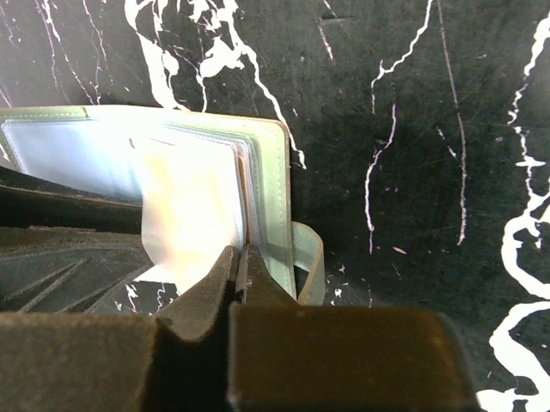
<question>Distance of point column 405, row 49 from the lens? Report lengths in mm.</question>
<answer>Somewhere near 98 millimeters.</answer>
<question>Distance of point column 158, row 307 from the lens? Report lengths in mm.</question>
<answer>Somewhere near 248 millimeters.</answer>
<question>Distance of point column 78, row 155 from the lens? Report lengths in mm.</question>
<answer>Somewhere near 180 millimeters.</answer>
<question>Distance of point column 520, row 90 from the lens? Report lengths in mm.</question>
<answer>Somewhere near 90 millimeters.</answer>
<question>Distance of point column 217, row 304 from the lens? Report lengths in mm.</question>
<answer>Somewhere near 84 millimeters.</answer>
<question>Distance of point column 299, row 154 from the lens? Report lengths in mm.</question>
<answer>Somewhere near 130 millimeters.</answer>
